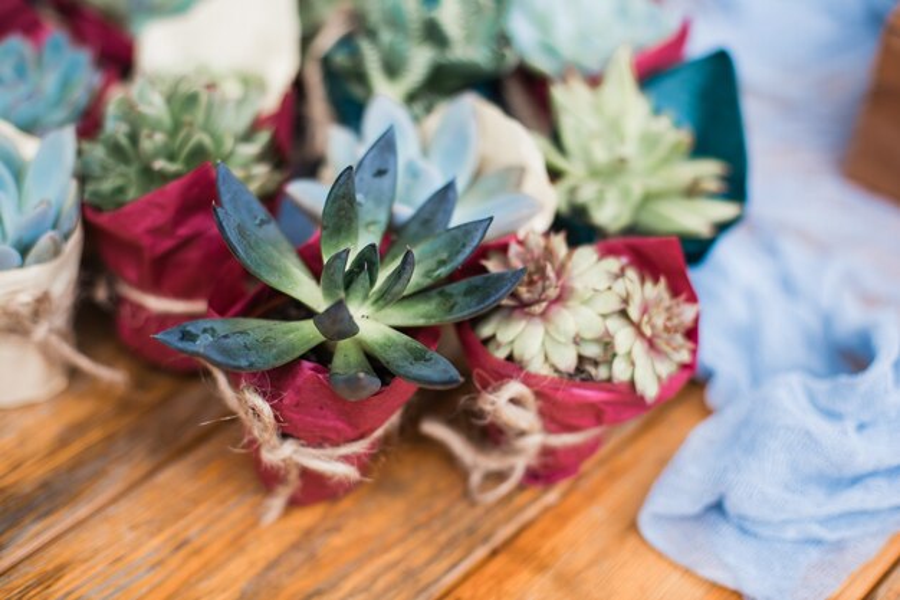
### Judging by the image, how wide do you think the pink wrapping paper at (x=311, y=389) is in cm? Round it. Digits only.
7

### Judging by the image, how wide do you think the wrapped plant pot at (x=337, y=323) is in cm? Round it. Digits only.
11

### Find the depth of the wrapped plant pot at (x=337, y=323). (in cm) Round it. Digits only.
41

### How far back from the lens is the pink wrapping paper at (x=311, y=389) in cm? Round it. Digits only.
42

